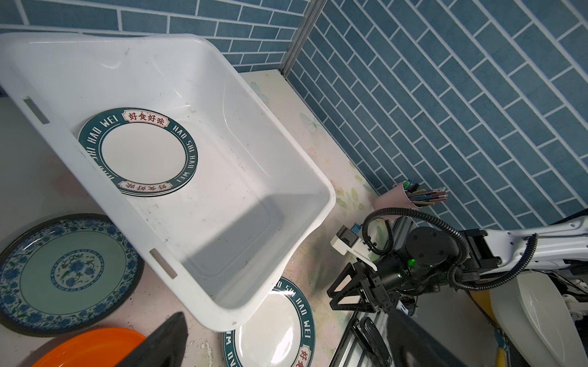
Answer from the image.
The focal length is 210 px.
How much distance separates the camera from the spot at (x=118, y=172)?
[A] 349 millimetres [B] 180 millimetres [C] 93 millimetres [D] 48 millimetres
A
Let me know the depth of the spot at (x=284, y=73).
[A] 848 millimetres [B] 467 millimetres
A
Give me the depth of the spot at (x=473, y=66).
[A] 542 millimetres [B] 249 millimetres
A
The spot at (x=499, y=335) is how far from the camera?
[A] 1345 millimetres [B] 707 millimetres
B
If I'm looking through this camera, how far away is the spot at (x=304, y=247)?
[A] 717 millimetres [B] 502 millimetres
B
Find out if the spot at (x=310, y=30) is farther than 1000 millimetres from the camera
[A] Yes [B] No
B
